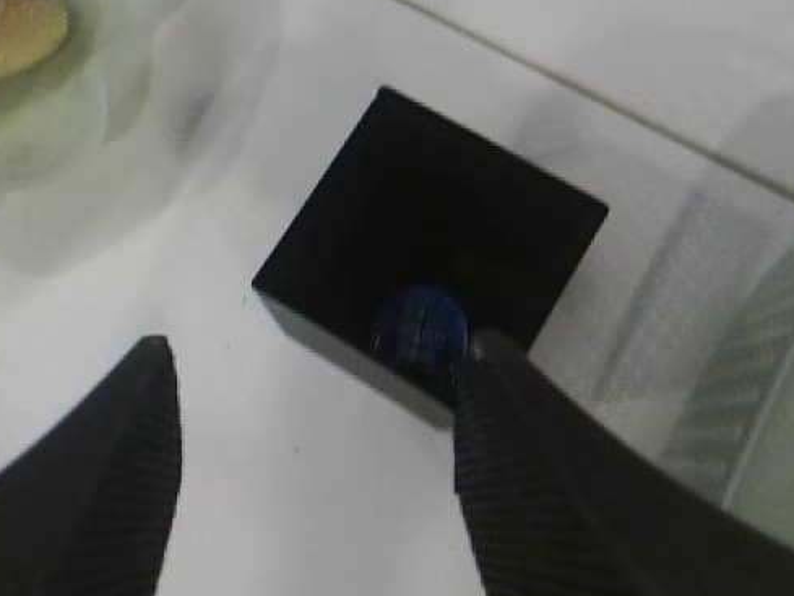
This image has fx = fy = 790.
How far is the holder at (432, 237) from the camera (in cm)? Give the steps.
True span ≈ 7.1 cm
Opposite edges: (315, 187), (541, 328)
Span in pixels = sqrt((541 - 315)^2 + (328 - 187)^2) = 266 px
Distance = focal length * true span / span in pixels = 790 * 7.1 / 266 = 21.1 cm
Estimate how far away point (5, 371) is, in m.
0.32
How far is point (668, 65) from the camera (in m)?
0.35
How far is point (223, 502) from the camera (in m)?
0.30
